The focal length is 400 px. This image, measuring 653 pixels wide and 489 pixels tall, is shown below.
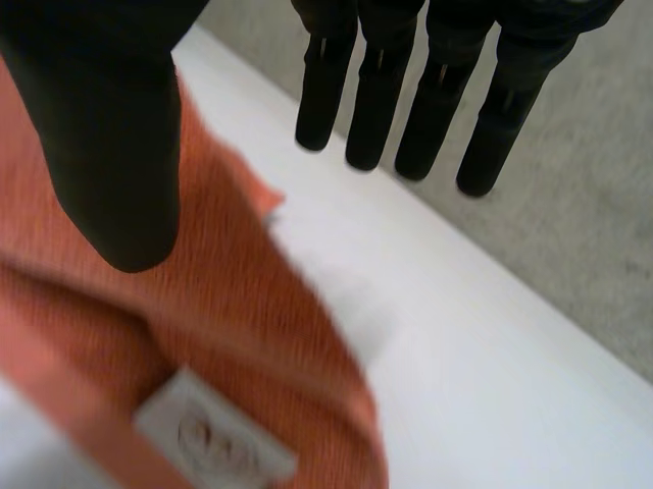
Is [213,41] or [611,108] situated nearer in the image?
[611,108]

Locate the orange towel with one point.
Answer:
[234,346]

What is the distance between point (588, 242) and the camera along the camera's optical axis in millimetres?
546

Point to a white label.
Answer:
(214, 438)

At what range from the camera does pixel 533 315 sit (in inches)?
21.41

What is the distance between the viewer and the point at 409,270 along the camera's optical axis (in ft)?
1.636

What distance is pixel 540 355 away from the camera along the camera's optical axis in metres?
0.488

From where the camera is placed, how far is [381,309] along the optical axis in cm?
42.4

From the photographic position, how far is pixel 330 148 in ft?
2.088

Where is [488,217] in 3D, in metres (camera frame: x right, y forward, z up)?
(0.249, 0.603, 0.036)

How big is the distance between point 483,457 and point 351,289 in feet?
0.629

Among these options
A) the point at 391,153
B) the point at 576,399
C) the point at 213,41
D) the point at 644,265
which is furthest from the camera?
the point at 213,41

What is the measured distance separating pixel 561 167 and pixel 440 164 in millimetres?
165

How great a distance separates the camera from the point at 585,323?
0.566 m

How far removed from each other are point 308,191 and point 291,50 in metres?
0.338

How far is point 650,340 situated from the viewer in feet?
1.750

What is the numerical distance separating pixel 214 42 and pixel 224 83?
20.2cm

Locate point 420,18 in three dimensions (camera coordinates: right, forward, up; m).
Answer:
(0.145, 0.593, 0.331)

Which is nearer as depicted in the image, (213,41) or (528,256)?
(528,256)
